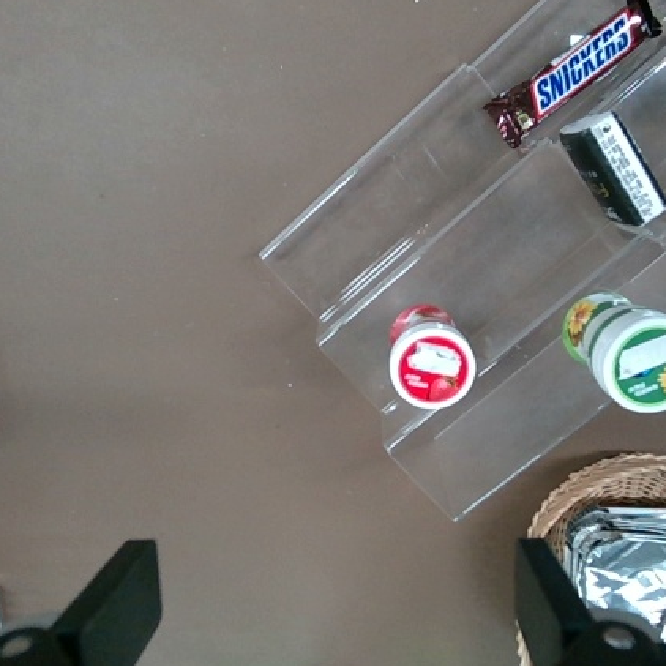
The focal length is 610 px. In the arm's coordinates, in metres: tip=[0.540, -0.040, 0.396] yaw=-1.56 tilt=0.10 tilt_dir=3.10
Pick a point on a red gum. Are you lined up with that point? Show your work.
Red gum: pixel (433, 362)
Going straight down, the gripper lands at: (369, 303)
Gap right in the image ≈ 0.043 m
Gap up in the image ≈ -0.020 m
Image right, in the arm's axes = (cos(yaw), sin(yaw)) = (cos(-1.56), sin(-1.56)) = (0.011, -1.000)
Image up, in the arm's axes = (-sin(yaw), cos(yaw)) = (1.000, 0.011)
Move = gap right * image right + gap up * image up = 0.043 * (0.011, -1.000) + (-0.020) * (1.000, 0.011) = (-0.020, -0.043) m
Target = tip + move = (0.540, -0.040) + (-0.020, -0.043) = (0.520, -0.083) m
Distance to move = sqrt((-0.020)^2 + (-0.043)^2) = 0.047 m
Lined up (within 0.02 m)? 0.047 >= 0.02, so no
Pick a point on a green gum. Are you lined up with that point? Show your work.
Green gum: pixel (639, 357)
Going straight down, the gripper lands at: (369, 303)
Gap right in the image ≈ 0.147 m
Gap up in the image ≈ -0.003 m
Image right, in the arm's axes = (cos(yaw), sin(yaw)) = (cos(-1.56), sin(-1.56)) = (0.011, -1.000)
Image up, in the arm's axes = (-sin(yaw), cos(yaw)) = (1.000, 0.011)
Move = gap right * image right + gap up * image up = 0.147 * (0.011, -1.000) + (-0.003) * (1.000, 0.011) = (-0.001, -0.147) m
Target = tip + move = (0.540, -0.040) + (-0.001, -0.147) = (0.539, -0.187) m
Distance to move = sqrt((-0.001)^2 + (-0.147)^2) = 0.147 m
Lined up (within 0.02 m)? 0.147 >= 0.02, so no
